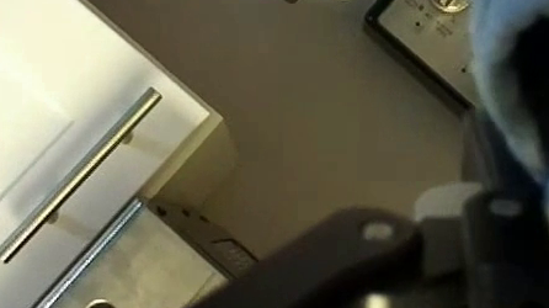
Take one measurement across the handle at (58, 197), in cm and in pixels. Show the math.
Real size: about 15.6 cm
Edges: (0, 260), (158, 91)
Apparent size = sqrt((158 - 0)^2 + (260 - 91)^2) = 231 px
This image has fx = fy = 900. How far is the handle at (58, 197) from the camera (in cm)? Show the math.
Distance = focal length * real size / apparent size = 900 * 15.6 / 231 = 60.8 cm
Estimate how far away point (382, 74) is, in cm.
99.5
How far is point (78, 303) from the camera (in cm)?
56.9
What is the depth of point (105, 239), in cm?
58.6
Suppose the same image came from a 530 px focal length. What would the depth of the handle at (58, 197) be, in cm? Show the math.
Distance = focal length * real size / apparent size = 530 * 15.6 / 231 = 35.8 cm
